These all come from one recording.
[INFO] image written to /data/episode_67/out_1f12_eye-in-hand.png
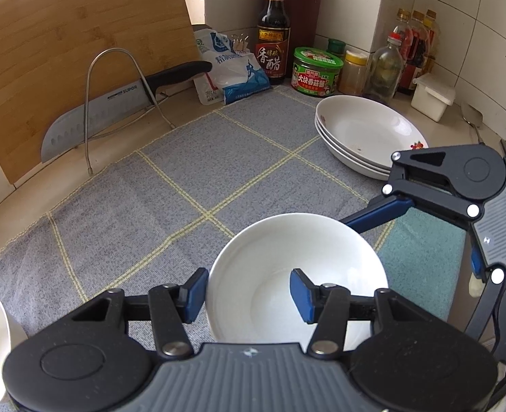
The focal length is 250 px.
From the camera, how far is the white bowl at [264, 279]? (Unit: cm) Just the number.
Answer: 17.0
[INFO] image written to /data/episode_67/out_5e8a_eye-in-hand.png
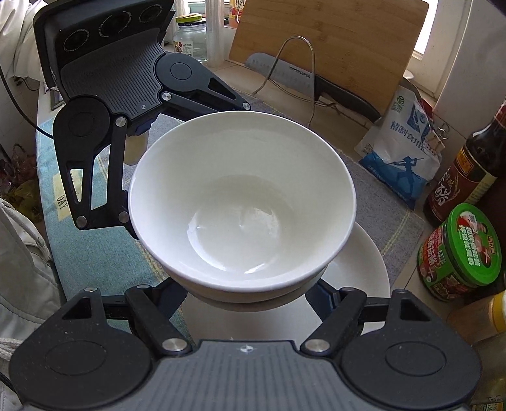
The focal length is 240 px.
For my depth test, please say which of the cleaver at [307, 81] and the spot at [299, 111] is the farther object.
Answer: spot at [299, 111]
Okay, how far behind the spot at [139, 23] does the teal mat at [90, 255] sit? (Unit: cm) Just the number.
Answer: 12.2
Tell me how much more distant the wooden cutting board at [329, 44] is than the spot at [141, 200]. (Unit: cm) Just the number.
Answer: 23.2
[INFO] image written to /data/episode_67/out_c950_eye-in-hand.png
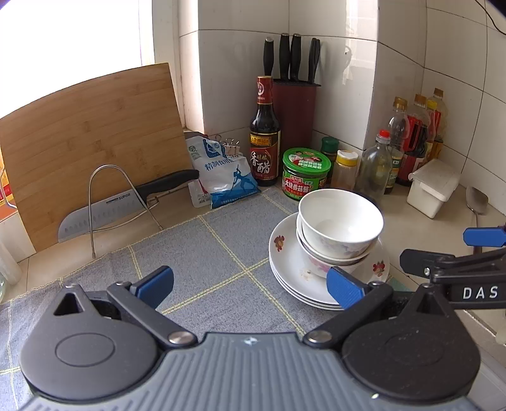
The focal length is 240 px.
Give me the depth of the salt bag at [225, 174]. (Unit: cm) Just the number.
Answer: 46.9
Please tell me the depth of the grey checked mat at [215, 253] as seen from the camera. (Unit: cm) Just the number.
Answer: 37.9
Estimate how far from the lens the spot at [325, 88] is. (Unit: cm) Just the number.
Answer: 47.8
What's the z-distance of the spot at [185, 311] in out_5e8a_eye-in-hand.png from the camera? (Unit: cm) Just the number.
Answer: 21.0
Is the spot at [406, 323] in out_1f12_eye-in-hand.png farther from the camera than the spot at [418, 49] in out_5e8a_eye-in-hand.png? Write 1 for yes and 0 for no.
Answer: 0
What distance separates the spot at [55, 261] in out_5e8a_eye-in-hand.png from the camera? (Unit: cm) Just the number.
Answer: 22.6
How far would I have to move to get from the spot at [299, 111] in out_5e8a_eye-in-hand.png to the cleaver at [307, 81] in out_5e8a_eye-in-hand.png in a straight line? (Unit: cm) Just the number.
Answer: 7.1
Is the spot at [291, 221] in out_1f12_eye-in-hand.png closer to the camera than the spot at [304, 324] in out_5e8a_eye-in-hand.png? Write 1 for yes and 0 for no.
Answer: 1
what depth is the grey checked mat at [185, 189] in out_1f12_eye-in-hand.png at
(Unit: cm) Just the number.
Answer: 28.6
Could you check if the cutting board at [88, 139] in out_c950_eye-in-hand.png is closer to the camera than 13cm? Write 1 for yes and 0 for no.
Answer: 0
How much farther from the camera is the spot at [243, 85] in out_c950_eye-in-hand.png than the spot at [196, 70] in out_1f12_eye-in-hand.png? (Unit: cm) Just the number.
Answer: 13.4
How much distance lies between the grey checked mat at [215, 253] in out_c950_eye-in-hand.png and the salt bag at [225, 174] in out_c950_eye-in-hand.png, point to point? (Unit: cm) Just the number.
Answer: 16.9
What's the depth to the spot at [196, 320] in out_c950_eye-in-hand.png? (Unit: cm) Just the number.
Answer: 28.2
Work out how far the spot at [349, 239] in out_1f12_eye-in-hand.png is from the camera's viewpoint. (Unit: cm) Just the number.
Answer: 15.9
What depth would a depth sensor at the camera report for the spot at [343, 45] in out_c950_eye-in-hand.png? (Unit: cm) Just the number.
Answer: 38.4
